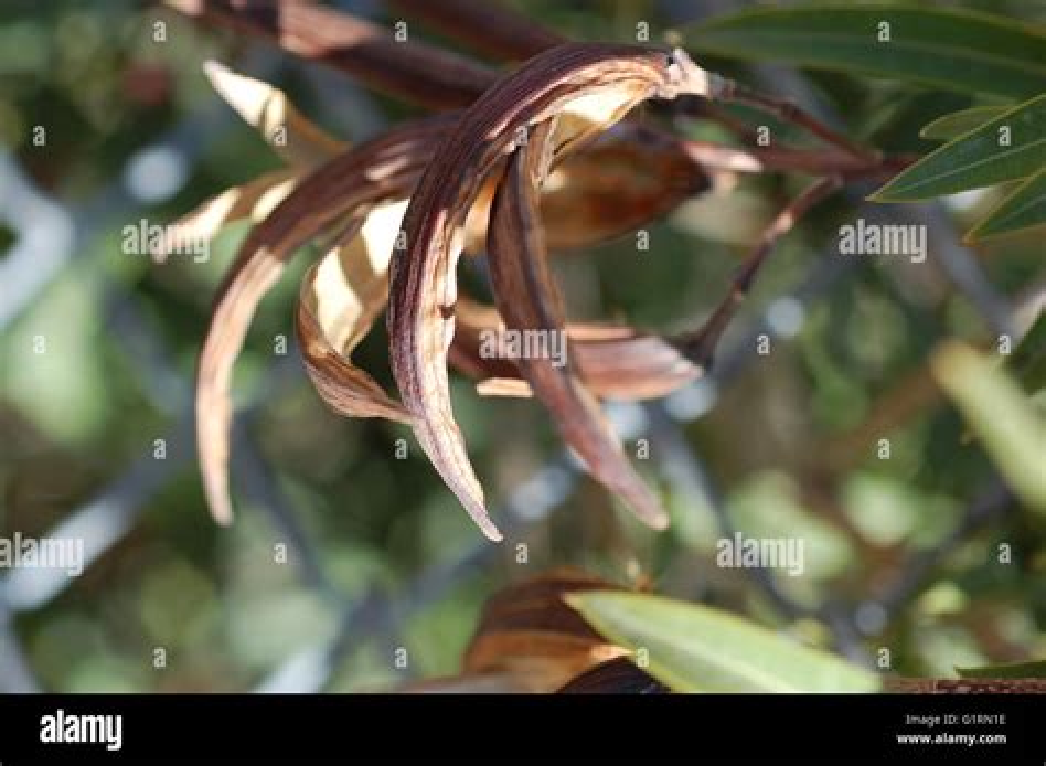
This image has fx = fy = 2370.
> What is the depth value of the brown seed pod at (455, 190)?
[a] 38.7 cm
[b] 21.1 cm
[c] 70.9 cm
a
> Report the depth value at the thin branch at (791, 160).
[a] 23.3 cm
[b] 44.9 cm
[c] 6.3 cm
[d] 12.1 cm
b
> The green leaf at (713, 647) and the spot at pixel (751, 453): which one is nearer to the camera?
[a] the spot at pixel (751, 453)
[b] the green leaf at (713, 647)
b
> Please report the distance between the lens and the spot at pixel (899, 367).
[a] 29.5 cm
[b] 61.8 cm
b
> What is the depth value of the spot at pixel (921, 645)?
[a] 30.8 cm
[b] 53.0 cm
b
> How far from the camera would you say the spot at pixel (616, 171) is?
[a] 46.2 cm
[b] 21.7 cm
a
